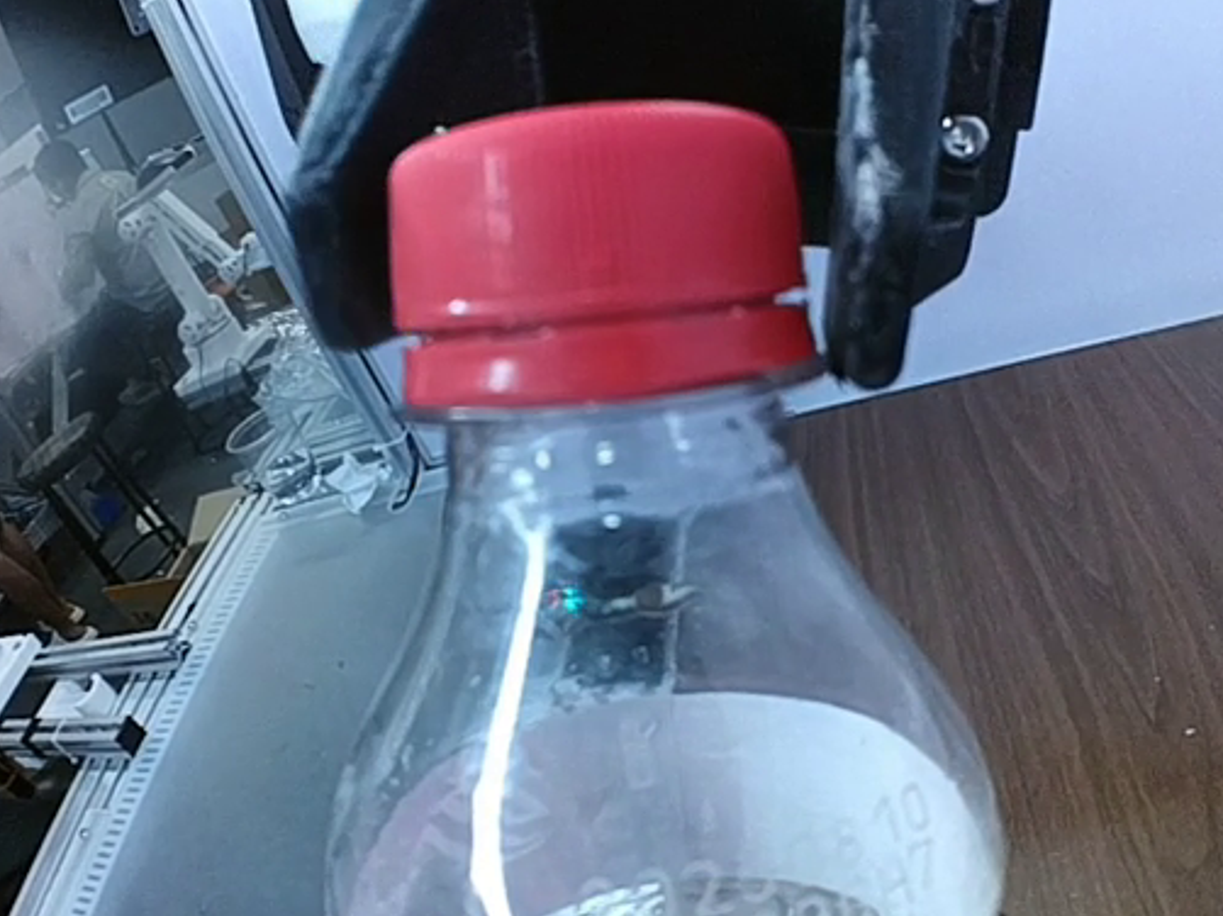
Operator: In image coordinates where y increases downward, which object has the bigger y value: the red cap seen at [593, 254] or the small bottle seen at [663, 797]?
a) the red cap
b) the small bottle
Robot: b)
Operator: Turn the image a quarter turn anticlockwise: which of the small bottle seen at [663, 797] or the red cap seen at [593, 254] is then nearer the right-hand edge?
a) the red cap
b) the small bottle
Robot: b)
